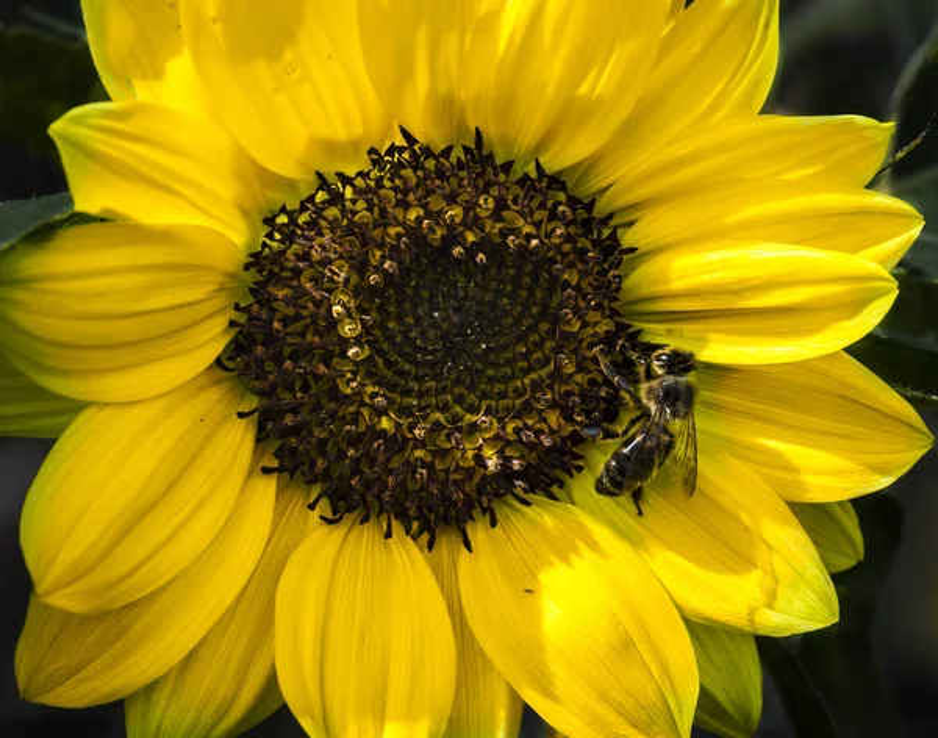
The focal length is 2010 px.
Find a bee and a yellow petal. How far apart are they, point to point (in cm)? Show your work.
Bee: pixel (652, 426), depth ≈ 16.6 cm
Yellow petal: pixel (782, 219), depth ≈ 16.1 cm
Offset in the image plane ≈ 1.9 cm
Depth offset = 16.6 − 16.1 = 0.5 cm
Distance = √(offset in the image plane² + depth offset²) = √(1.9² + 0.5²) = 2.0 cm
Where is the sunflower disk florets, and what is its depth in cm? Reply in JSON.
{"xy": [432, 335], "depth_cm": 17.7}
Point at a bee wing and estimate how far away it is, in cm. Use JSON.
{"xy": [683, 455], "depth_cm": 16.8}
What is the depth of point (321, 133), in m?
0.16
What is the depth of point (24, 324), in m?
0.15
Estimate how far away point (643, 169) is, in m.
0.17
